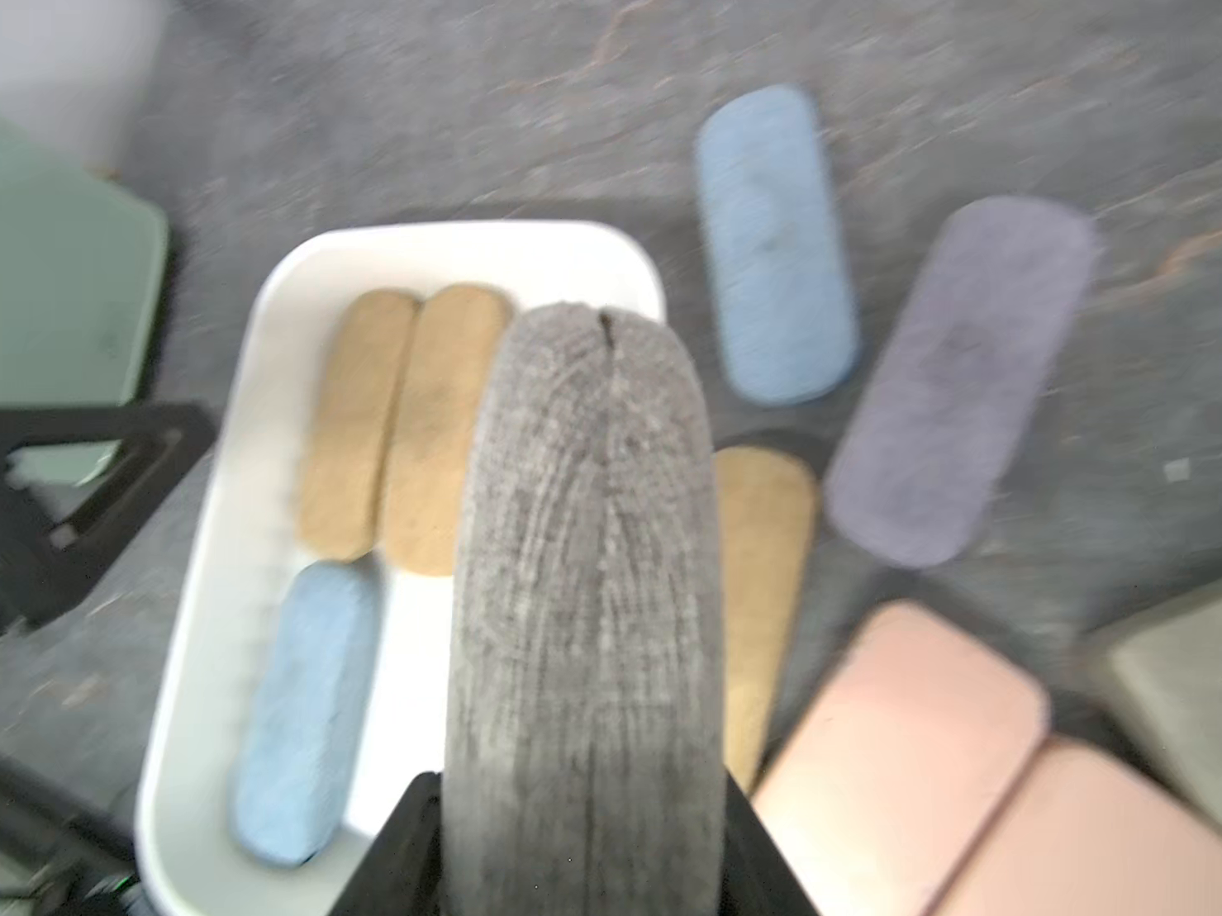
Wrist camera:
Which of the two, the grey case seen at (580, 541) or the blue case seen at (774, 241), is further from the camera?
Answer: The blue case.
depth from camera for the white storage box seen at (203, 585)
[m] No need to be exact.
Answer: Roughly 0.32m.
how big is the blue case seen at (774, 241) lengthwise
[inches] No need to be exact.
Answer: Roughly 6in.
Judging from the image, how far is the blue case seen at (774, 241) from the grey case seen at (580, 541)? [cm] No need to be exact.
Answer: Roughly 26cm.
